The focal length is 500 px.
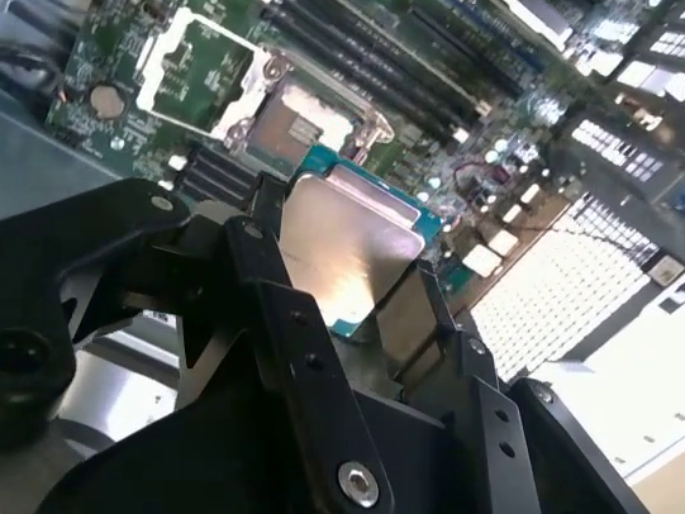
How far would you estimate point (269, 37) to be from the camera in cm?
29.8

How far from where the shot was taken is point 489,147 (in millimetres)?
339

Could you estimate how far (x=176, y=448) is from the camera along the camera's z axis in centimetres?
6.4

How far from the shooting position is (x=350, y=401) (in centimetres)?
7.4

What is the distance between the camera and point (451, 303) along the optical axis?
1.252 ft

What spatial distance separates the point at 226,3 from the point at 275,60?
42mm

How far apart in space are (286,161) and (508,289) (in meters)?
0.171

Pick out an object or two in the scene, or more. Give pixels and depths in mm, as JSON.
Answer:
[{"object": "cpu", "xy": [346, 248], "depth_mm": 139}]

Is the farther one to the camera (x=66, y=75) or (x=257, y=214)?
(x=66, y=75)

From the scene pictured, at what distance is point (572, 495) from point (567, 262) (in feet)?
0.744

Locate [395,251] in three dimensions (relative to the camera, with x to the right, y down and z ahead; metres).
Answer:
(0.015, -0.002, 0.140)

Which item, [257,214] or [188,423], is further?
[257,214]

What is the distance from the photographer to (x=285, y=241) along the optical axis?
0.457 feet

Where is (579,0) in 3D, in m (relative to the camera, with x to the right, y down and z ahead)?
(0.139, -0.151, 0.297)

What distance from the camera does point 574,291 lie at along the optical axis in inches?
11.09

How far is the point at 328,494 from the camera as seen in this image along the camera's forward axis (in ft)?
0.191

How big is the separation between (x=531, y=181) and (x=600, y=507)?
0.935ft

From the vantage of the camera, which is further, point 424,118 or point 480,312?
point 480,312
